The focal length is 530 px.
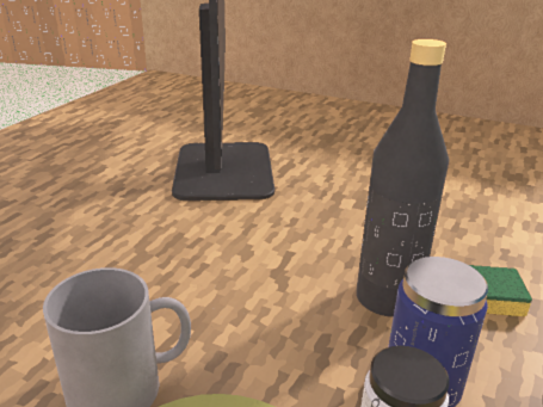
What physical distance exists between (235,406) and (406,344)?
0.165m

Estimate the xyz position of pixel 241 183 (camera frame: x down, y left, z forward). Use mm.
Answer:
(-34, 51, 886)

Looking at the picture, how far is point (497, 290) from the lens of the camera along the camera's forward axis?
626 millimetres

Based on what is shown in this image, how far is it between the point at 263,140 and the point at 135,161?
26.1 cm

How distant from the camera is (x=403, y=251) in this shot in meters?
0.576

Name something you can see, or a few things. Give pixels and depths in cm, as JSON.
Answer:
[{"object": "bottle", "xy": [405, 185], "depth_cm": 53.9}, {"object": "mug", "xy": [112, 357], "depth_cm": 43.9}]

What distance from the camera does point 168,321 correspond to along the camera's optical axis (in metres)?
0.602

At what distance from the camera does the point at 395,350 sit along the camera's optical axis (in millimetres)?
432

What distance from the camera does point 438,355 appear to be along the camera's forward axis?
18.27 inches

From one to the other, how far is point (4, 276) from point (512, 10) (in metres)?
1.037

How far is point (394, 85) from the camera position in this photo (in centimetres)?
124.9

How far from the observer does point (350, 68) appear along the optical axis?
127.5 cm

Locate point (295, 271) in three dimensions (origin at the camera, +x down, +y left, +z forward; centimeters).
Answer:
(8.8, -3.0, 69.2)

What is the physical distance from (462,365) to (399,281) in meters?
0.135

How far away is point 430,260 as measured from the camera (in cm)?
49.2
